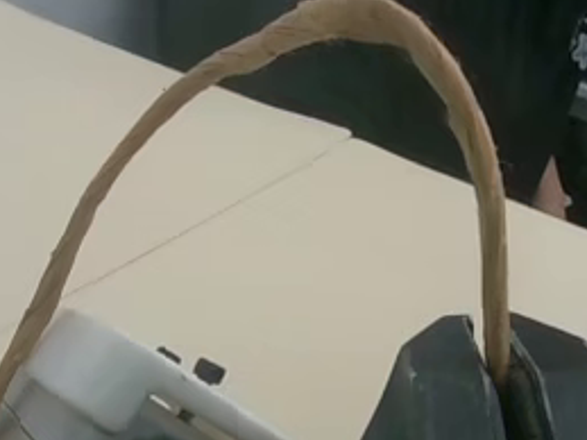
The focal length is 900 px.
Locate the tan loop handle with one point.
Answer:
(227, 180)

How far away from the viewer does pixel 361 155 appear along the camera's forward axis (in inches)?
31.36

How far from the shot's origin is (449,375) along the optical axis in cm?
7.5

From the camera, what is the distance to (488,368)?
82mm

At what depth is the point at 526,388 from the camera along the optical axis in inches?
2.98

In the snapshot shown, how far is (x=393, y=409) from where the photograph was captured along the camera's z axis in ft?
0.24

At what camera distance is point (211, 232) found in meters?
0.56
